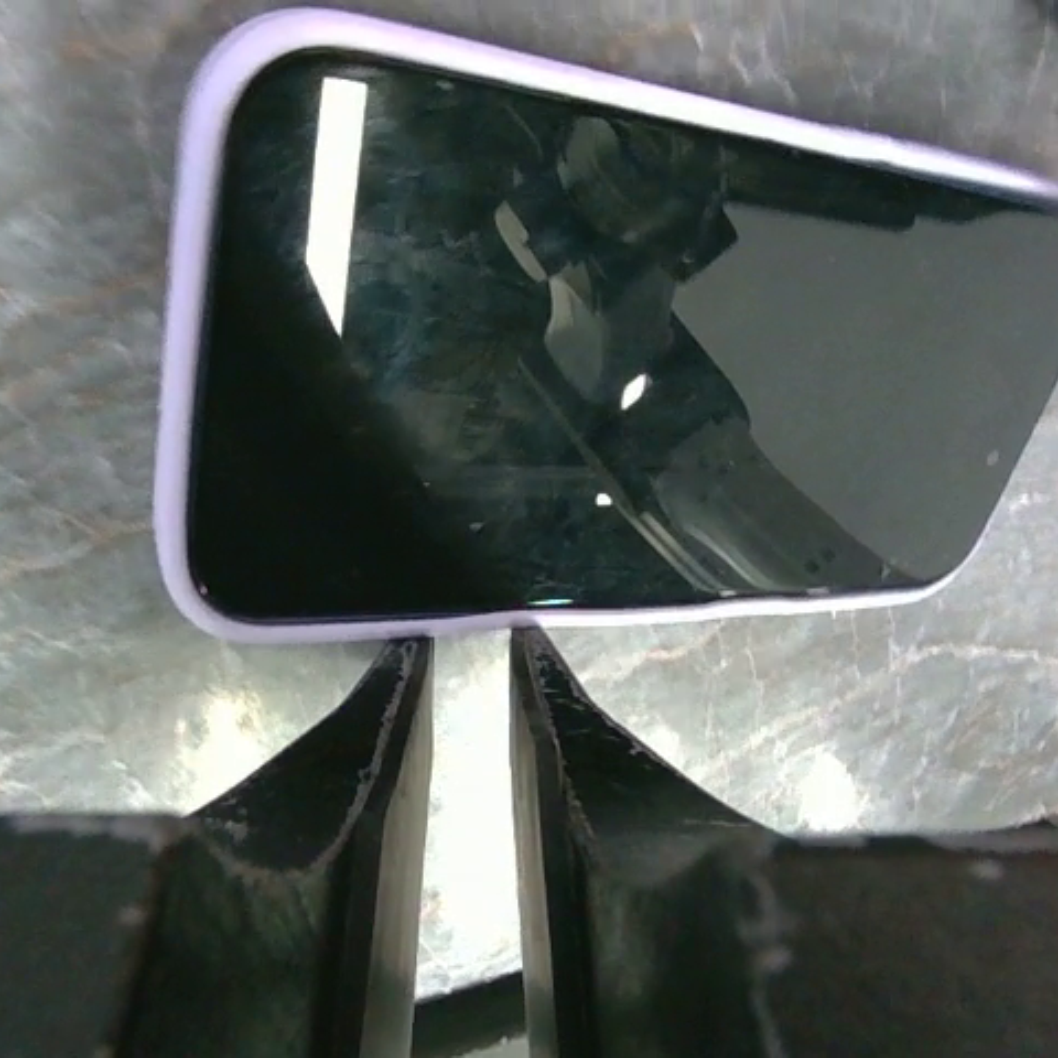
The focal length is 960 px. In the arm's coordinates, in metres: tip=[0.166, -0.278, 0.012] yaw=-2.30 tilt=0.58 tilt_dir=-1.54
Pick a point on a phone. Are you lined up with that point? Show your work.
Phone: at (624, 336)
Where the gripper would land: (467, 648)
Offset right in the image: about 0.022 m
Offset up in the image: about 0.049 m
Image right, in the arm's axes = (cos(yaw), sin(yaw)) = (cos(-2.30), sin(-2.30)) = (-0.666, -0.746)
Image up, in the arm's axes = (-sin(yaw), cos(yaw)) = (0.746, -0.666)
Move = offset right * image right + offset up * image up = 0.022 * (-0.666, -0.746) + 0.049 * (0.746, -0.666) = (0.022, -0.049) m
Target = tip + move = (0.166, -0.278) + (0.022, -0.049) = (0.188, -0.327) m
Distance to move = sqrt(0.022^2 + (-0.049)^2) = 0.054 m
Lined up (within 0.02 m)? 0.054 >= 0.02, so no
